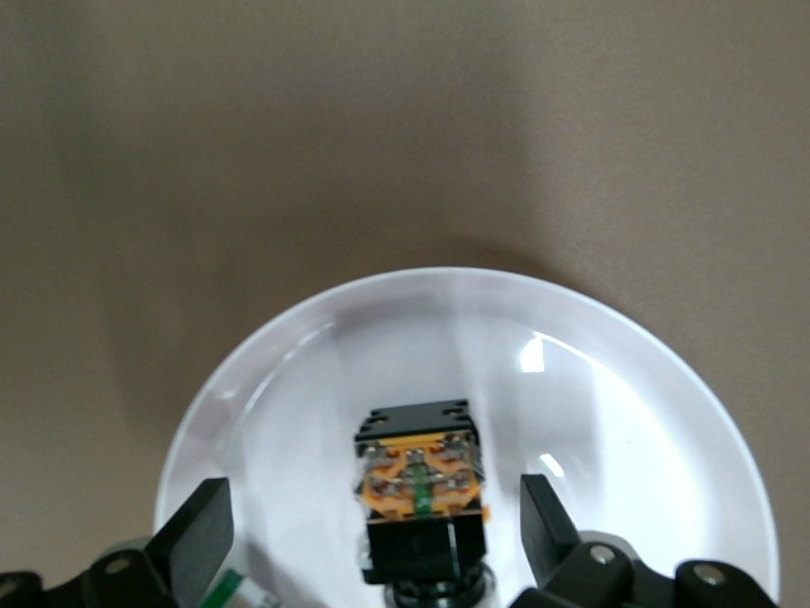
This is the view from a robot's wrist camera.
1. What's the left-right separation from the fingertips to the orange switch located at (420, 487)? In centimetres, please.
1.4 centimetres to the right.
